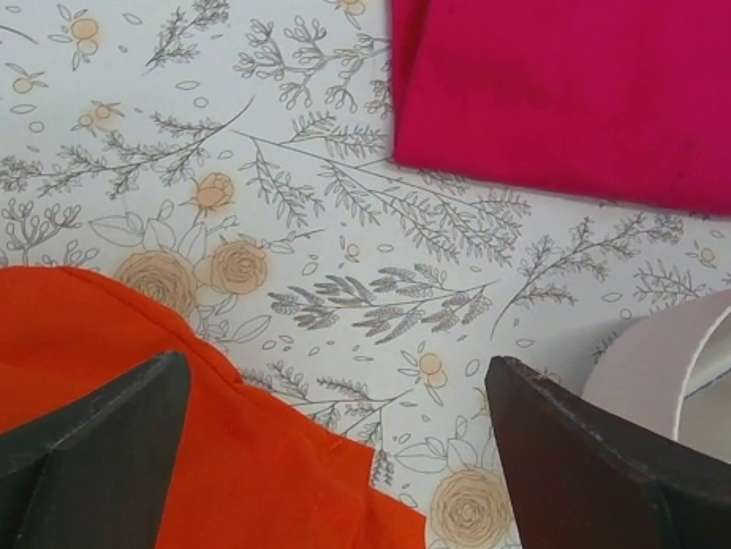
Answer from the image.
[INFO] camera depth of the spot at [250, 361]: 28.7 cm
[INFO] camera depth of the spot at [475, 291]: 31.5 cm
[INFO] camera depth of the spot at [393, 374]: 29.8 cm
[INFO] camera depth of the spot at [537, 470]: 11.4 cm
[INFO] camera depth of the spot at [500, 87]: 32.0 cm
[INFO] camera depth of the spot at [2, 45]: 29.8 cm
